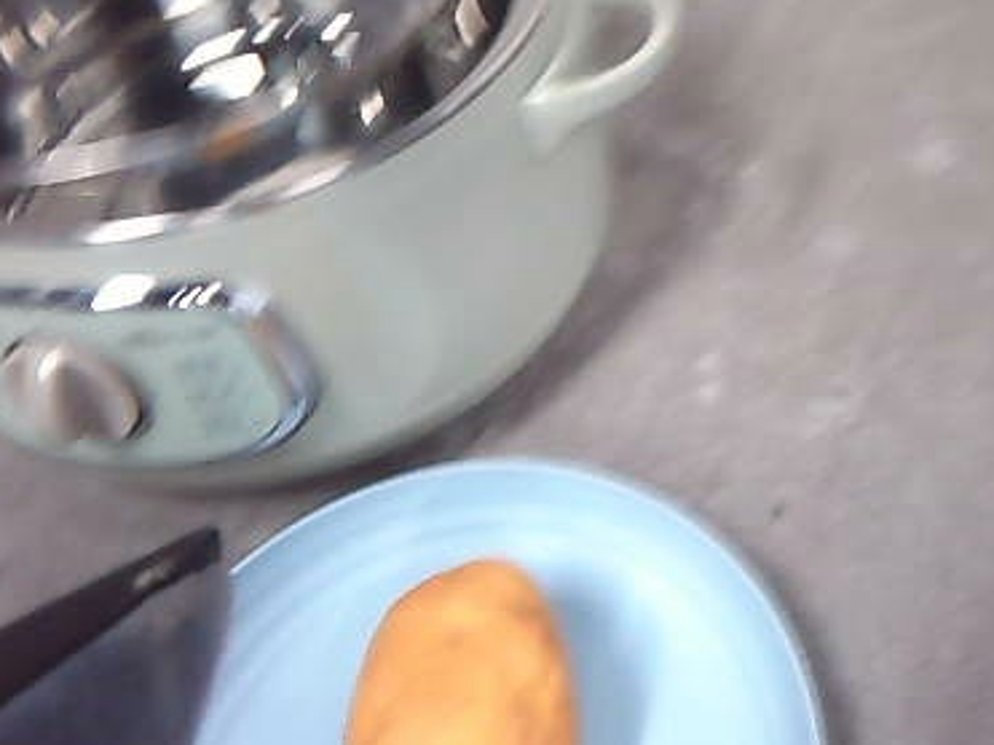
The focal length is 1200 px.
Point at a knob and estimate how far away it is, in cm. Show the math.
Position in the image: (65, 387)
Edge pixels: (6, 389), (135, 389)
Apparent size = 135 - 6 = 129 px
True size: about 3.9 cm
Distance = focal length * true size / apparent size = 1200 * 3.9 / 129 = 36.3 cm
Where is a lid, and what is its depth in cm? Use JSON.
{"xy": [20, 25], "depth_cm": 43.3}
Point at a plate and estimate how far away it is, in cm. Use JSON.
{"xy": [703, 735], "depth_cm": 35.2}
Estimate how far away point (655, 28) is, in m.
0.38
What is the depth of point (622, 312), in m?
0.47
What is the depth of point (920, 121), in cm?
52.3
